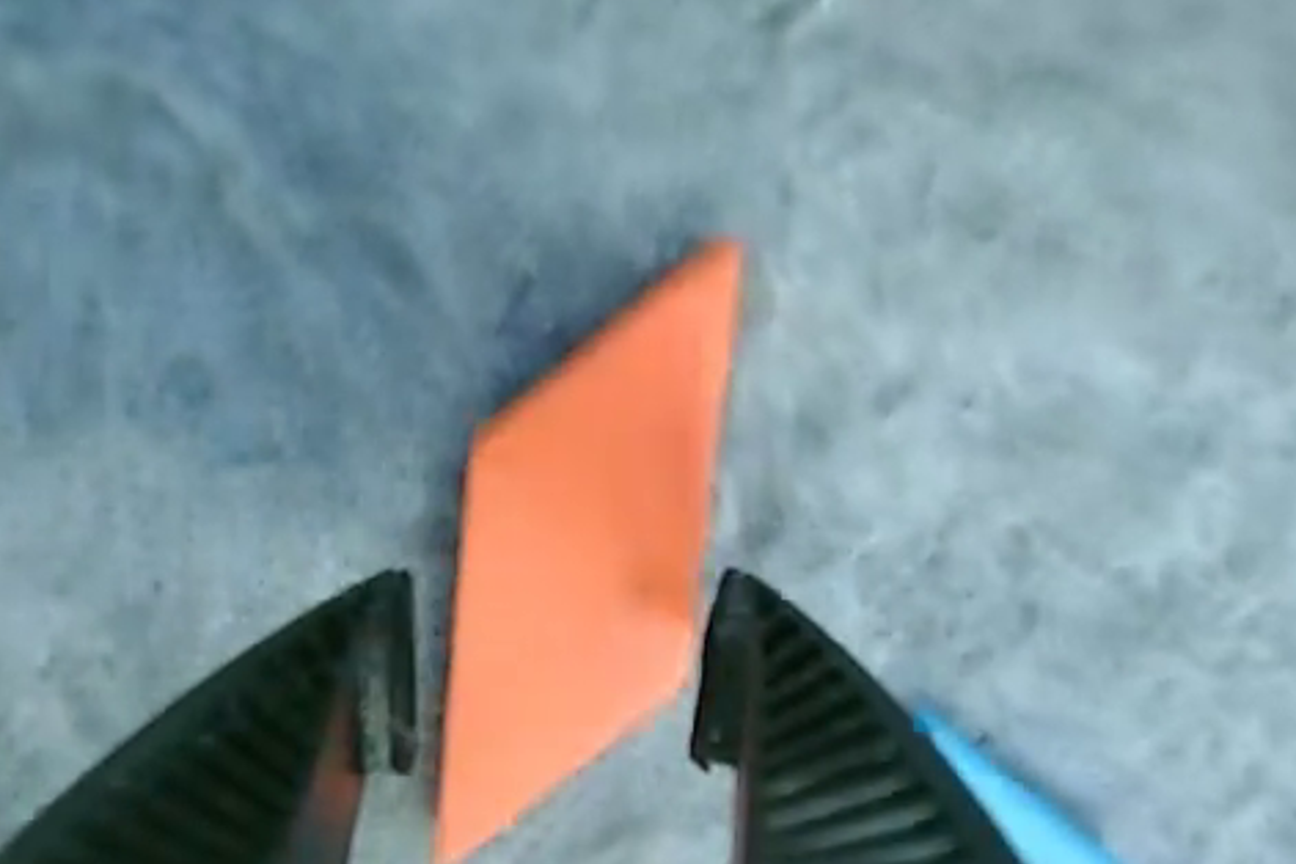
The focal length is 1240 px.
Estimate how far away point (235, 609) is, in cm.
13.7
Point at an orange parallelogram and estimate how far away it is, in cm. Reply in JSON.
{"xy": [587, 504], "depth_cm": 13.0}
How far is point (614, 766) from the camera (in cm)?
14.2
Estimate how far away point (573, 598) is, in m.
0.132
